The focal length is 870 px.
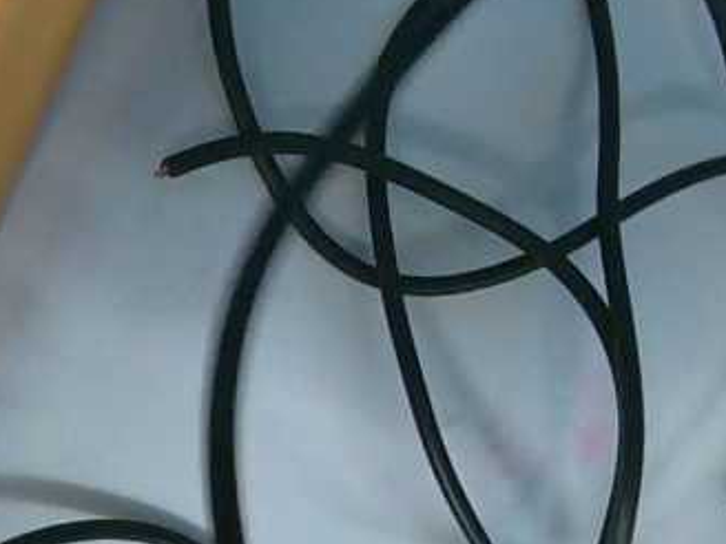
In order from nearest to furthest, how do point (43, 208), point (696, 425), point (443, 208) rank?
point (43, 208) → point (443, 208) → point (696, 425)

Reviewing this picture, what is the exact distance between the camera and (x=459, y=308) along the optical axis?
14.6 cm

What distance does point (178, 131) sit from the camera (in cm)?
12.8

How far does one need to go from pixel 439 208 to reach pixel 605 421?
0.051 m

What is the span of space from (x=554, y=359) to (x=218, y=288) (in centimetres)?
6.0

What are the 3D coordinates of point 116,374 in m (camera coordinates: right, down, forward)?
(-0.038, 0.016, 0.130)

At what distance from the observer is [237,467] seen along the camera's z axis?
0.136 meters

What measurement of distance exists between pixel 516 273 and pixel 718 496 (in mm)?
64

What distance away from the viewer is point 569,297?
152 mm

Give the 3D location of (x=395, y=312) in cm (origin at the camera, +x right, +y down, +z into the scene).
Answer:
(0.5, 0.7, 14.0)

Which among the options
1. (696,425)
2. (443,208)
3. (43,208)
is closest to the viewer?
(43,208)

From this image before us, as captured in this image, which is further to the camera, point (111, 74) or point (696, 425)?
point (696, 425)

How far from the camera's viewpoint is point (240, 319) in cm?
13.3

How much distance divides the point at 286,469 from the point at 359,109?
0.193ft

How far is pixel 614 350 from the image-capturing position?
0.144 meters

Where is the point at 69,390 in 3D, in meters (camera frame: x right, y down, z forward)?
(-0.044, 0.018, 0.127)

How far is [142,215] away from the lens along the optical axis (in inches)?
5.03

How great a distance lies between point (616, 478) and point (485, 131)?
0.204ft

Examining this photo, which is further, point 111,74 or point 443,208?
point 443,208

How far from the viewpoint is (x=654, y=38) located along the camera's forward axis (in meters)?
0.150

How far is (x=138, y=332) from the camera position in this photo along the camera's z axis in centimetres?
13.0

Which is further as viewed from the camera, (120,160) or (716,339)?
(716,339)
